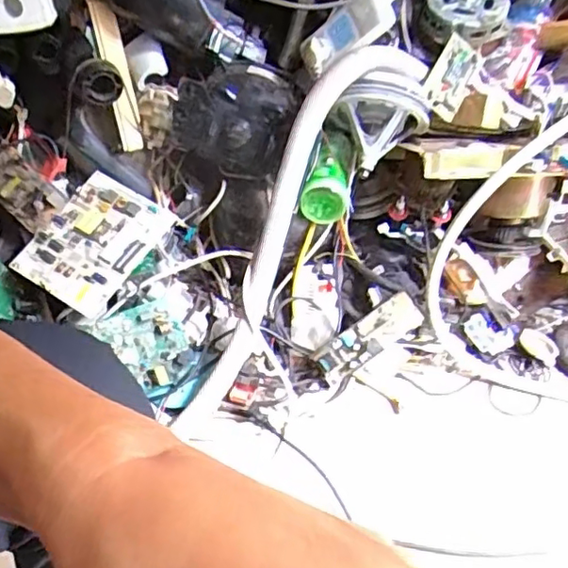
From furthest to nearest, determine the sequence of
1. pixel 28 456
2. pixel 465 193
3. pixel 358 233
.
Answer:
pixel 358 233 > pixel 465 193 > pixel 28 456

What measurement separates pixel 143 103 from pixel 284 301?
37.4cm

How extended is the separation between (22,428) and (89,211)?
29.34 inches

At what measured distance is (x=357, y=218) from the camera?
103.8 centimetres

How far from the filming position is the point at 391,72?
2.877 feet

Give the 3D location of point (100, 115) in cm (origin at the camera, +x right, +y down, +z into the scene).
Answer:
(-30.5, -27.7, 101.9)

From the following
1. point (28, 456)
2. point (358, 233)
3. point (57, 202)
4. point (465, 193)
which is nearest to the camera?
point (28, 456)

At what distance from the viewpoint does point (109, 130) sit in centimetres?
103.7

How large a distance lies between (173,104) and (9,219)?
1.011ft

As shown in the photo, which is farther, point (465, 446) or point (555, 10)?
point (555, 10)

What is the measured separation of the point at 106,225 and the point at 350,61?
15.90 inches

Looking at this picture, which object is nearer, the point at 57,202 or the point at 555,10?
the point at 57,202

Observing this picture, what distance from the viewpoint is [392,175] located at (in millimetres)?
983

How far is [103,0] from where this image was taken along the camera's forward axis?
0.89 meters

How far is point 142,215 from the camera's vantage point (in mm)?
879

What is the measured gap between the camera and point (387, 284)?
3.171 ft

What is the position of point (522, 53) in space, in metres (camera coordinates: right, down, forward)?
(0.356, -0.344, 0.988)

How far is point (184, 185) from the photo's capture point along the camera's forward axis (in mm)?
1010

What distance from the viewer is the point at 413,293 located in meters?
0.95

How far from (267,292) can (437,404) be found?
1.057 ft

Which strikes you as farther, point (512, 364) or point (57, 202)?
point (512, 364)

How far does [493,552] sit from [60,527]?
77.4 cm

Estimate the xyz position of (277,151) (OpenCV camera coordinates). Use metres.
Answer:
(-0.012, -0.193, 0.920)
